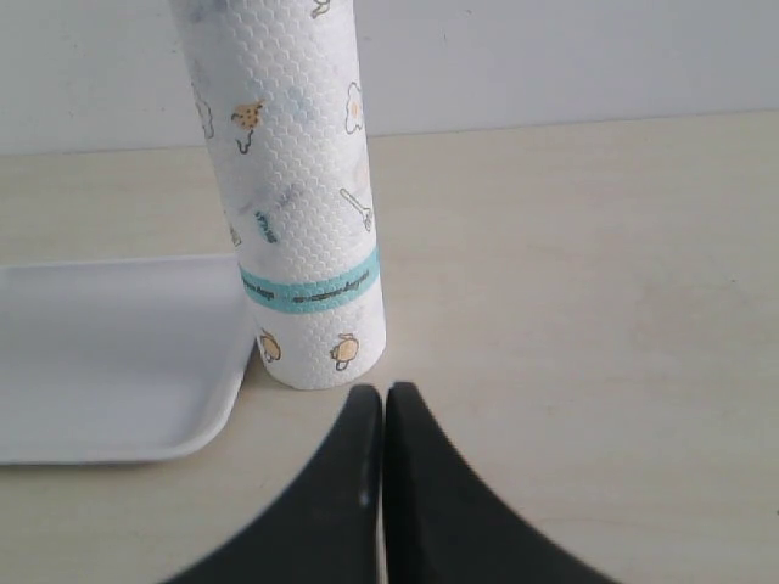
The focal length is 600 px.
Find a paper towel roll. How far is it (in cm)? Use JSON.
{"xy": [272, 63], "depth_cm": 25.7}
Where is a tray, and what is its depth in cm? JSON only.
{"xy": [125, 353], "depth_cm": 40.6}
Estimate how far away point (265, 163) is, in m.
0.283
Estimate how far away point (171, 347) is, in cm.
40.7
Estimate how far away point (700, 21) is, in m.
0.588
